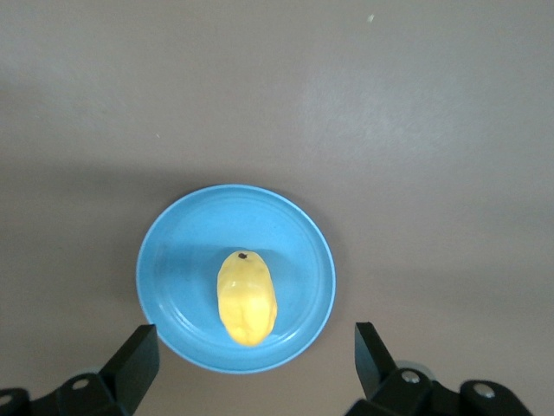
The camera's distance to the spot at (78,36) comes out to 314 mm.
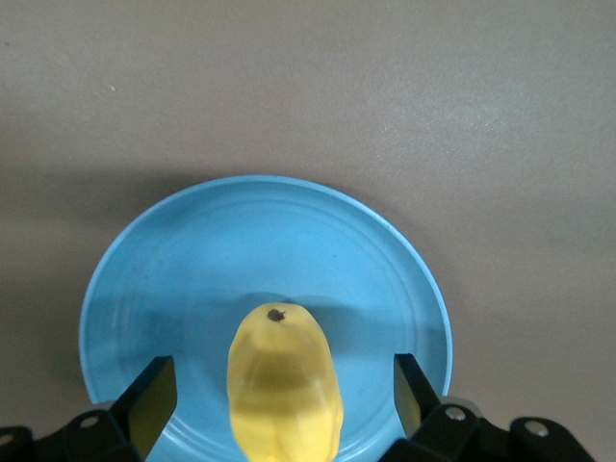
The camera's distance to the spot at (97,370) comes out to 202 mm.
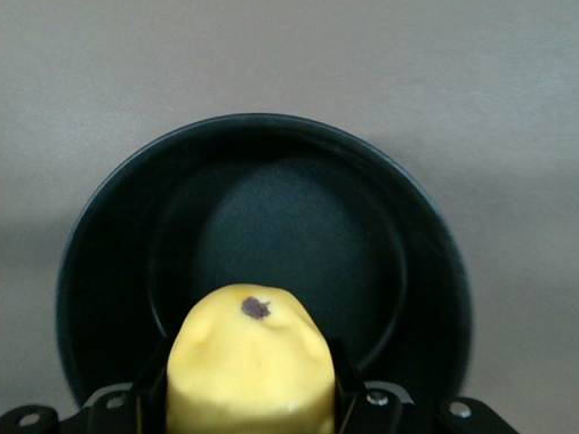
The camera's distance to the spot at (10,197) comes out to 271 mm.
